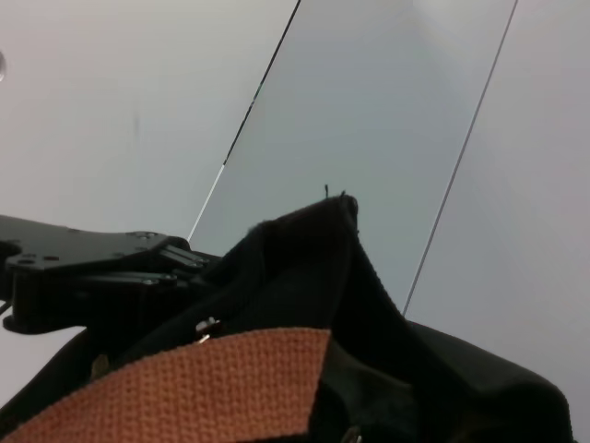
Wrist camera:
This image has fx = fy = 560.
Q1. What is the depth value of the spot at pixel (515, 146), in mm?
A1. 614

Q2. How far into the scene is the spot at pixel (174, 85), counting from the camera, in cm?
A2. 80.7

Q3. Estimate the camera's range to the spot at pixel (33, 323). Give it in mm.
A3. 179

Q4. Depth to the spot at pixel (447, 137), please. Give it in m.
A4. 0.669

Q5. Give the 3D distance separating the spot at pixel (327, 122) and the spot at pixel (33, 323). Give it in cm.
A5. 65.4

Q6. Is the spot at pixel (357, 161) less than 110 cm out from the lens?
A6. Yes.

